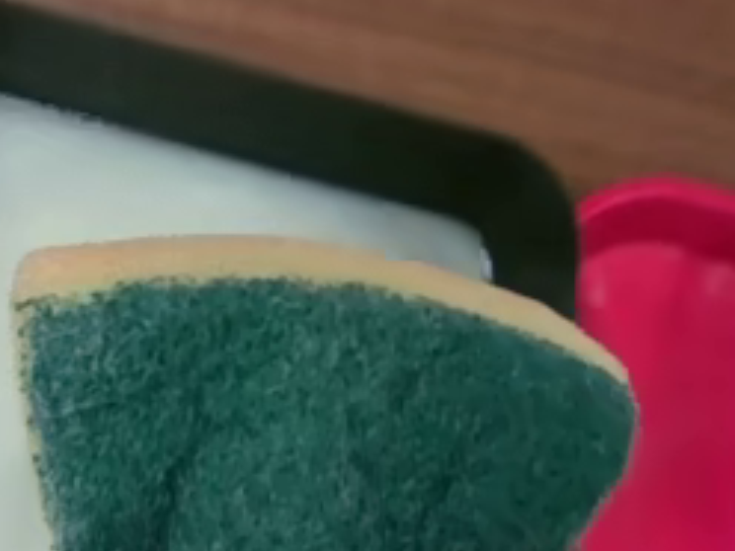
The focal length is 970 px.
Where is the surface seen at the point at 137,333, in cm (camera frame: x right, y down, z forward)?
(-2.0, 0.5, 8.1)

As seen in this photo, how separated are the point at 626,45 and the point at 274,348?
26.4cm

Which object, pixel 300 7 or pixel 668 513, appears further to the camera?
pixel 300 7

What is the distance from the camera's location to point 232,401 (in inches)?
3.26

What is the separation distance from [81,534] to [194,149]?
0.200 metres

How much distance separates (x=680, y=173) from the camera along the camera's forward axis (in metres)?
0.310

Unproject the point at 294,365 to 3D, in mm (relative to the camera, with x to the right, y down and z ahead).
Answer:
(-7, 8, 83)

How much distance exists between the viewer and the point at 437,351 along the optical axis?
0.088m

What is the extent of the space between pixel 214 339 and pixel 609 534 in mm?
214

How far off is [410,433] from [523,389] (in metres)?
0.012

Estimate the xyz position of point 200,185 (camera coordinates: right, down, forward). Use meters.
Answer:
(-0.047, -0.025, 0.270)

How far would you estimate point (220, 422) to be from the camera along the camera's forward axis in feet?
0.272

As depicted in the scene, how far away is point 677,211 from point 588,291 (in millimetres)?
34

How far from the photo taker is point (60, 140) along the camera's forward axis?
26.4cm

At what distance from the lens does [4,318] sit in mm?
247

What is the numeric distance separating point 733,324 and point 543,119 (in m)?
0.084

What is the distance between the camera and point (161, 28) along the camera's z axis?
28.5 centimetres

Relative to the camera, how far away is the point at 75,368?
80 millimetres

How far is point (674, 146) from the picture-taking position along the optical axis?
0.312 m
